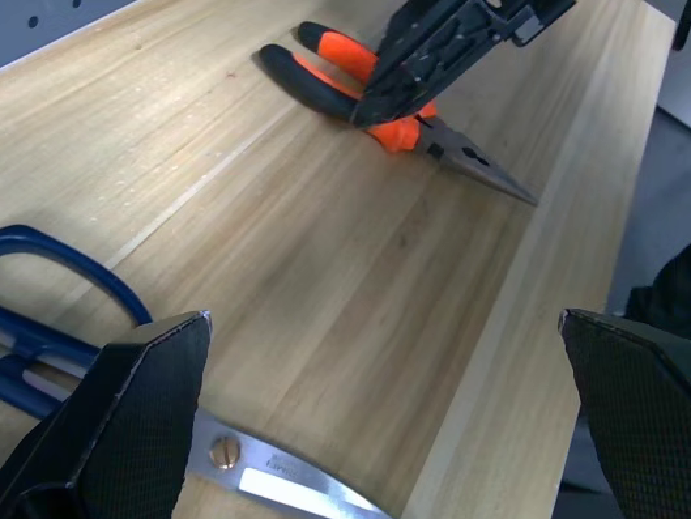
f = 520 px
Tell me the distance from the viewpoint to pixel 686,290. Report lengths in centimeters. 96.8
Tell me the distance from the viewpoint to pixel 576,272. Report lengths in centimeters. 26.4
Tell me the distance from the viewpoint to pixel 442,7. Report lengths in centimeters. 21.8
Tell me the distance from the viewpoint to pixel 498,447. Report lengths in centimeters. 19.9
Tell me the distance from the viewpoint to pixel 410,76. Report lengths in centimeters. 23.3
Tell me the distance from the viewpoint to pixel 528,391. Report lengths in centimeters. 21.7
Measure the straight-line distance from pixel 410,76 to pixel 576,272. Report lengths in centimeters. 12.9
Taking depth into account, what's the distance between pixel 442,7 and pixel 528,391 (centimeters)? 16.5
